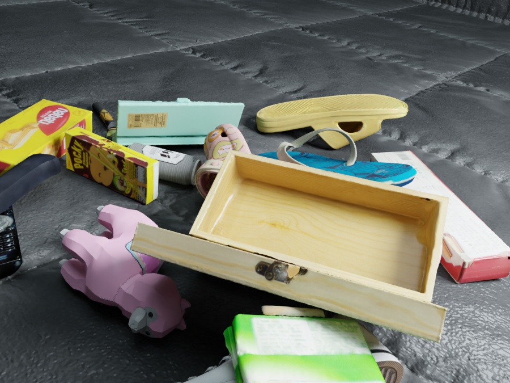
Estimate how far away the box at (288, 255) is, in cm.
50.5
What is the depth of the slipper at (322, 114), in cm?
92.9
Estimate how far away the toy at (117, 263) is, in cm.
53.9
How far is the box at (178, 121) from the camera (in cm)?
79.4
